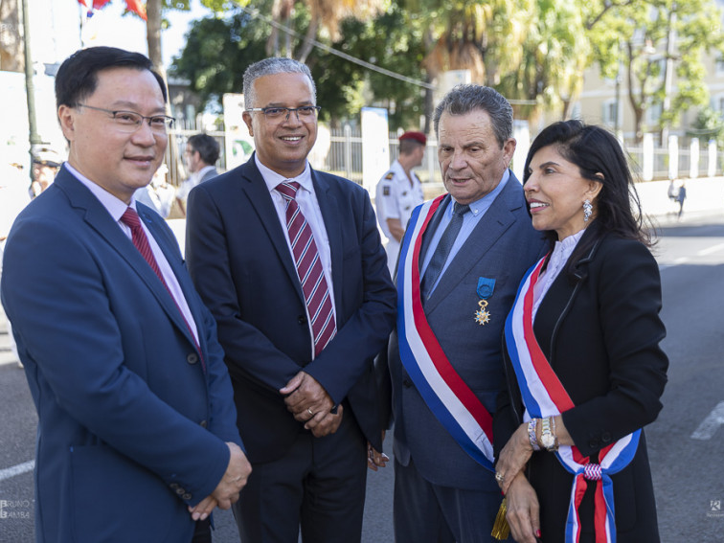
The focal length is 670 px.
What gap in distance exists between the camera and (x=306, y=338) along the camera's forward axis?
7.64ft

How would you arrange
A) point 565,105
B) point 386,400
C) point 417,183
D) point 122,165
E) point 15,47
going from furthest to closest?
point 565,105 > point 15,47 > point 417,183 > point 386,400 > point 122,165

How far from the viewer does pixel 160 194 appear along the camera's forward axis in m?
7.82

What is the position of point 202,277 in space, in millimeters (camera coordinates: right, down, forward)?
(-535, 19, 2269)

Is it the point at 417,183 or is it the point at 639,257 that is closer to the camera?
the point at 639,257

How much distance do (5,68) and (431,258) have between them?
1155 cm

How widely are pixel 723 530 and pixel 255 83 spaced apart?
3083 millimetres

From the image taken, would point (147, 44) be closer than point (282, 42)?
Yes

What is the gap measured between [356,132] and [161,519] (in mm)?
13877

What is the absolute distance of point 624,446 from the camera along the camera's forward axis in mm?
1915

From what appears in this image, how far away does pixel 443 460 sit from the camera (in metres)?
2.29

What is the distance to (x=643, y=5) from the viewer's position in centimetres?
2938

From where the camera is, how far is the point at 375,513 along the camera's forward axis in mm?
3570

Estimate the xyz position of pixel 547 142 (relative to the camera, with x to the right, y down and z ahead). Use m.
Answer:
(0.57, -0.40, 2.06)

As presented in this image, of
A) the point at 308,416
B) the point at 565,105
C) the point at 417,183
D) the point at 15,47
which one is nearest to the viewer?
the point at 308,416

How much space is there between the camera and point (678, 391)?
216 inches

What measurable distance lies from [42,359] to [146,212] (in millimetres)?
659

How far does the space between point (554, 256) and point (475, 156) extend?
48 cm

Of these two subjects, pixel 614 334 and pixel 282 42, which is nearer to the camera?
pixel 614 334

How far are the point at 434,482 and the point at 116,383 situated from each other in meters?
1.20

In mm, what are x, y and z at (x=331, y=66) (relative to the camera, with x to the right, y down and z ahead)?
(-1340, -9120, 29999)

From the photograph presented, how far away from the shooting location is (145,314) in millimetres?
1676

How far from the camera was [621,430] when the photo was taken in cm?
185
